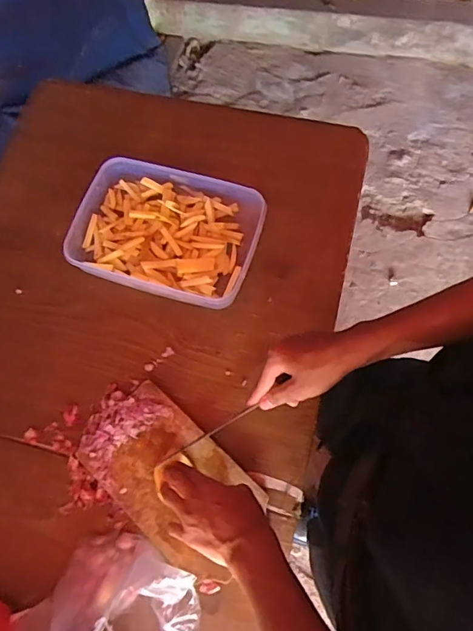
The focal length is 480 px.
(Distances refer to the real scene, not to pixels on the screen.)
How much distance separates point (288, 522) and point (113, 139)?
0.67 metres

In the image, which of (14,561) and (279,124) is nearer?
(14,561)

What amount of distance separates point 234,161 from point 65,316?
36.9 centimetres

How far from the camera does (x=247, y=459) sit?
62.9 centimetres

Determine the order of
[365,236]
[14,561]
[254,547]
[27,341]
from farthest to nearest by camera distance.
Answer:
[365,236], [27,341], [14,561], [254,547]

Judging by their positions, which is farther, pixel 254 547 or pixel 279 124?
pixel 279 124

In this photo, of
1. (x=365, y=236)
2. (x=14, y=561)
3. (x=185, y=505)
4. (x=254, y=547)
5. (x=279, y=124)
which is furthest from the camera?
(x=365, y=236)

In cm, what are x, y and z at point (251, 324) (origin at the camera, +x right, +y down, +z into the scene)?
(2.1, 1.4, 69.1)

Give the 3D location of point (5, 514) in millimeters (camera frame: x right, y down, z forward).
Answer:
(-302, 259, 627)

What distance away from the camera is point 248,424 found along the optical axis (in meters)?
0.64

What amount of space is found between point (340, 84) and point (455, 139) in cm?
48.5

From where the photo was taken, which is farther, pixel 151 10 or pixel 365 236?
pixel 151 10

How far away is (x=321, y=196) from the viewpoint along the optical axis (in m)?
0.78

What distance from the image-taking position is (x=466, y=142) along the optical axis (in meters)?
1.75

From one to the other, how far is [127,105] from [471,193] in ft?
4.24

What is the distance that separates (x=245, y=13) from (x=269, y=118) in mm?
1371

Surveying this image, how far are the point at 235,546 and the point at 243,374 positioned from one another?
0.801 feet

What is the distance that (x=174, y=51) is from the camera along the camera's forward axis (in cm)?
202.2

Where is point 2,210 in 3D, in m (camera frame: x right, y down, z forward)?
(-0.392, -0.175, 0.803)

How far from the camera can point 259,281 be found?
0.72 metres

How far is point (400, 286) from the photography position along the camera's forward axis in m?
1.53

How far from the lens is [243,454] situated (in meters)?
0.63

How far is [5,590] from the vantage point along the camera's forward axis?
58.6cm
